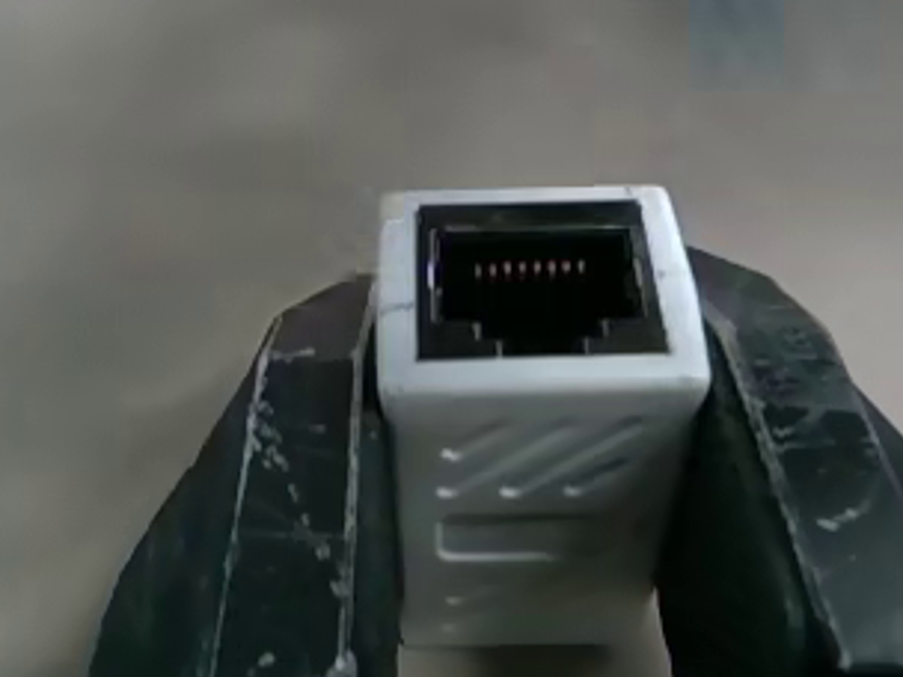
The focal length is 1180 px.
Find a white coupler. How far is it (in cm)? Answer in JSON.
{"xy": [530, 384], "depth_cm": 7.4}
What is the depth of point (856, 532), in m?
0.063
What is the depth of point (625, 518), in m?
0.081
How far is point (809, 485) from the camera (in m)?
0.066
